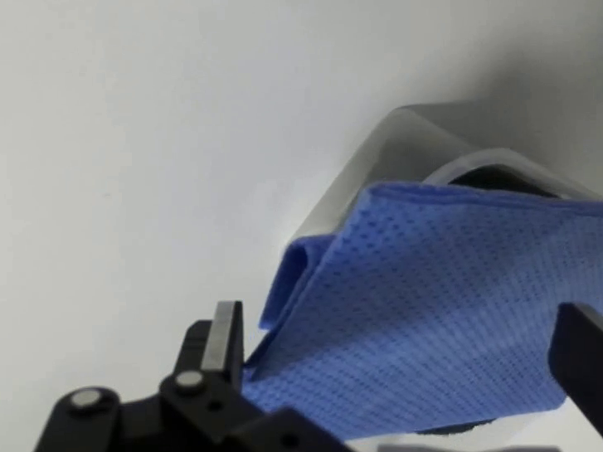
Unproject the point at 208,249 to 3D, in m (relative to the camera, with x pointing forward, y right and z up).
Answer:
(0.250, -0.038, -0.010)

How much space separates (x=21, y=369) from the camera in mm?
255

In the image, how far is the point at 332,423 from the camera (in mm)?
197

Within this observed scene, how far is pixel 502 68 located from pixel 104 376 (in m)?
0.22

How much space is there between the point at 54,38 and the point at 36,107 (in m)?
0.02

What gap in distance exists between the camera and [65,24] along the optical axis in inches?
6.86

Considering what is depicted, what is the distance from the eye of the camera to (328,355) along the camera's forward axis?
6.98 inches

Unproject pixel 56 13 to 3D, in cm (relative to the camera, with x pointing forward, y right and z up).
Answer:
(17.1, -6.8, 5.9)

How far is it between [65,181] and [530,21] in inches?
7.15

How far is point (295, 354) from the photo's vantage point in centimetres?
17.2

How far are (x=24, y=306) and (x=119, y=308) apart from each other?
0.04 meters

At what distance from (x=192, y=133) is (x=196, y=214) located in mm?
37

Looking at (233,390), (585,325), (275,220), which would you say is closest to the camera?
(233,390)

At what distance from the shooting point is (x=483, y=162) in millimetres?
269

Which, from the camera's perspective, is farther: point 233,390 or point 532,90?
point 532,90

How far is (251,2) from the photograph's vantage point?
191 mm

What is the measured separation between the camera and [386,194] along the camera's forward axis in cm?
15.2

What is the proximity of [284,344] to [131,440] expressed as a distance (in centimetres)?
6.8

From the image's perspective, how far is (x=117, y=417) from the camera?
0.10 metres

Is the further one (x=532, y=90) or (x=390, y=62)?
(x=532, y=90)

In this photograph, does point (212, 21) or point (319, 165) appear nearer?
point (212, 21)

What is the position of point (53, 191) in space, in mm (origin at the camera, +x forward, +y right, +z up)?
(207, -85, 12)

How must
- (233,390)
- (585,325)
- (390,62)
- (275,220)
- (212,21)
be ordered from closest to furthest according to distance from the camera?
(233,390) < (585,325) < (212,21) < (390,62) < (275,220)
